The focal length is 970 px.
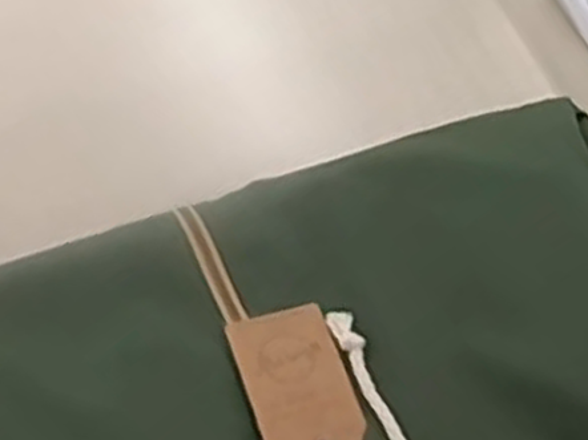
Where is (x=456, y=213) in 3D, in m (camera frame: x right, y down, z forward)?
(0.099, -0.004, 0.585)

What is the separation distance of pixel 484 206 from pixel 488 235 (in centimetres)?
1.9

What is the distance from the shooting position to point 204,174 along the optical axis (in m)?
0.922

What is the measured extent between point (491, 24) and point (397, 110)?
15.2cm

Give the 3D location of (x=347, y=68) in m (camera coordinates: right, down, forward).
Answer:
(0.056, -0.156, 1.001)

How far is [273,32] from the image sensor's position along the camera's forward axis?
104.0 centimetres

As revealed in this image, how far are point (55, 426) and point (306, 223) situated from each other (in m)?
0.187

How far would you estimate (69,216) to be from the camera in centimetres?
91.1

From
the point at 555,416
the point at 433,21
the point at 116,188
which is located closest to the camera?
the point at 555,416

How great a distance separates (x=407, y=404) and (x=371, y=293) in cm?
7.1

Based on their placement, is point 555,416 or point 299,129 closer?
point 555,416

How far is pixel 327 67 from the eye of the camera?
1.002 m

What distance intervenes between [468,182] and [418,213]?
0.120 feet

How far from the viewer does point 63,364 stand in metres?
0.539

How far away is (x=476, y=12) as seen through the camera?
1016mm

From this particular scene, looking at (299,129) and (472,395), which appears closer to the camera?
(472,395)

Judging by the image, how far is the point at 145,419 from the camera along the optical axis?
0.533 m

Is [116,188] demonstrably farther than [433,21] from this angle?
No

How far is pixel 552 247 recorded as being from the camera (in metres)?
0.559

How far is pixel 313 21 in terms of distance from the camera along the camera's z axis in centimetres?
105.0

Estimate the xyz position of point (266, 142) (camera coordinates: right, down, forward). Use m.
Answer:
(-0.025, -0.074, 0.940)

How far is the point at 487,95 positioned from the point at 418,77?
74 millimetres

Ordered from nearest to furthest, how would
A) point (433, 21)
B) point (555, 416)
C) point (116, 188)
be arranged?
point (555, 416) < point (116, 188) < point (433, 21)
